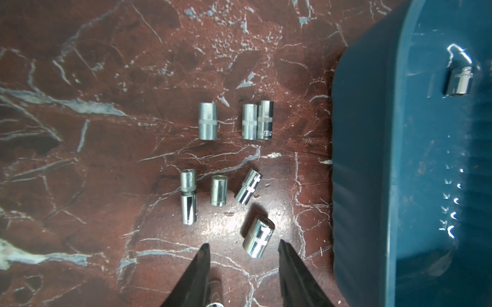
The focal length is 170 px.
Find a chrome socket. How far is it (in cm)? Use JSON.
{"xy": [253, 177], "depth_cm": 12.8}
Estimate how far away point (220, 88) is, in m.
0.126
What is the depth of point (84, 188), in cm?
11.9
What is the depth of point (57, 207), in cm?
11.8
